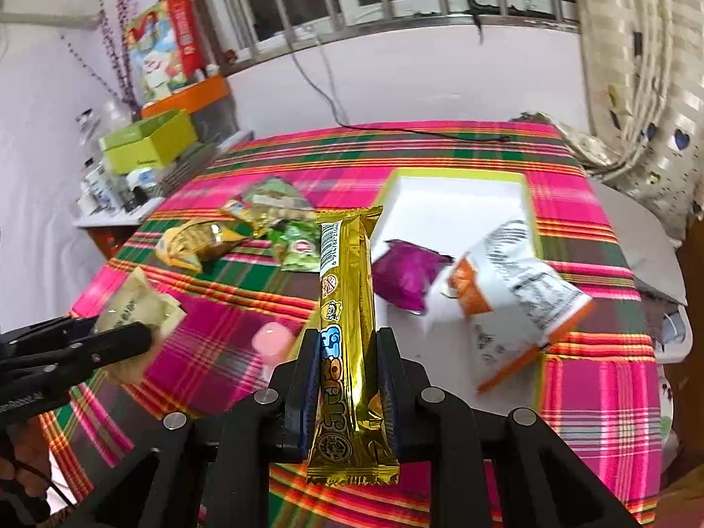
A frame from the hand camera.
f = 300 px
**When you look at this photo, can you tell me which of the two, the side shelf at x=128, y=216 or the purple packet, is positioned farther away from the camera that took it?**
the side shelf

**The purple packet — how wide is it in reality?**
roughly 4.6 centimetres

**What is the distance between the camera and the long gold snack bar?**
roughly 11.3 centimetres

